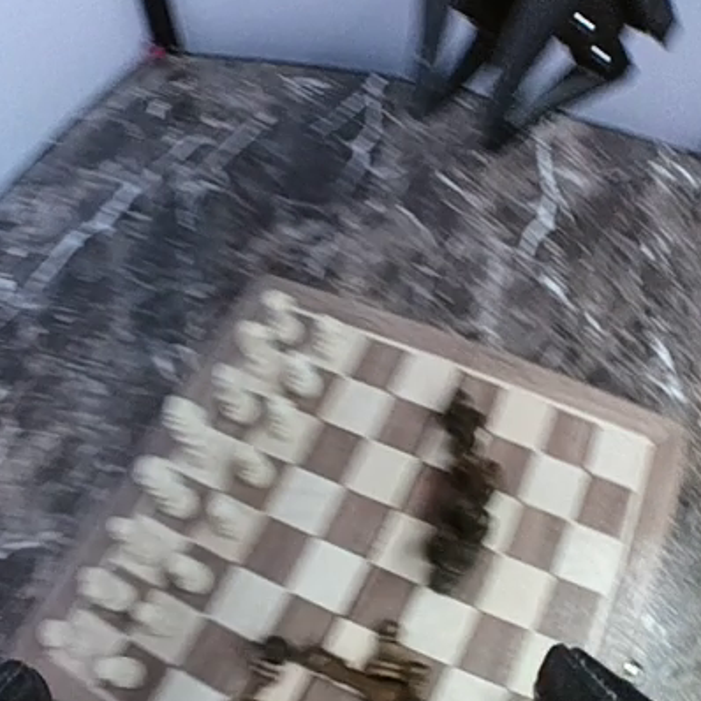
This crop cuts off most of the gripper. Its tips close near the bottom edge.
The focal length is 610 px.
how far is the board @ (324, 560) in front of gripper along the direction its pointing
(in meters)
0.165 m
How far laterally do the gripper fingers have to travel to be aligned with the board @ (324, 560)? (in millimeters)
right: 19 mm
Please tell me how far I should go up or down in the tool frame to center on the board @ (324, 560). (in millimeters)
down: 113 mm
